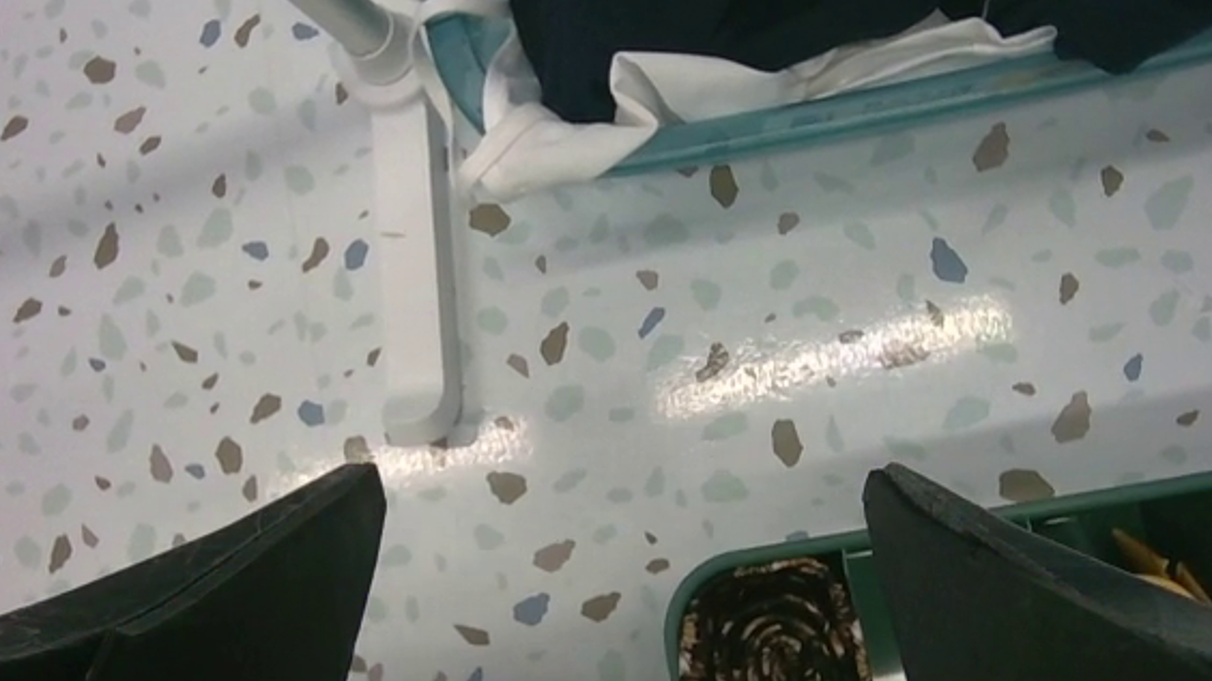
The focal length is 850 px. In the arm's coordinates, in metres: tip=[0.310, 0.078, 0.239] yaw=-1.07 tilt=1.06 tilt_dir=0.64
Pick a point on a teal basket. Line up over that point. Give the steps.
Teal basket: pixel (871, 117)
Where the gripper would land: (747, 508)
Gap right in the picture: about 0.055 m
Gap up in the picture: about 0.133 m
Picture right, in the arm's axes = (cos(yaw), sin(yaw)) = (cos(-1.07), sin(-1.07)) = (0.480, -0.877)
Picture up, in the arm's axes = (-sin(yaw), cos(yaw)) = (0.877, 0.480)
Move = gap right * picture right + gap up * picture up = 0.055 * (0.480, -0.877) + 0.133 * (0.877, 0.480) = (0.143, 0.016) m
New position = tip + move = (0.310, 0.078) + (0.143, 0.016) = (0.453, 0.094) m
Distance to move = sqrt(0.143^2 + 0.016^2) = 0.144 m
Lined up before the move (within 0.02 m)? 0.144 >= 0.02, so no
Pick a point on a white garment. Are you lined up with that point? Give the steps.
White garment: pixel (783, 80)
Where the gripper would land: (747, 508)
Gap right in the picture: about 0.024 m
Gap up in the picture: about 0.150 m
Picture right, in the arm's axes = (cos(yaw), sin(yaw)) = (cos(-1.07), sin(-1.07)) = (0.480, -0.877)
Picture up, in the arm's axes = (-sin(yaw), cos(yaw)) = (0.877, 0.480)
Move = gap right * picture right + gap up * picture up = 0.024 * (0.480, -0.877) + 0.150 * (0.877, 0.480) = (0.143, 0.051) m
New position = tip + move = (0.310, 0.078) + (0.143, 0.051) = (0.453, 0.129) m
Distance to move = sqrt(0.143^2 + 0.051^2) = 0.152 m
Lined up (within 0.02 m)? 0.152 >= 0.02, so no
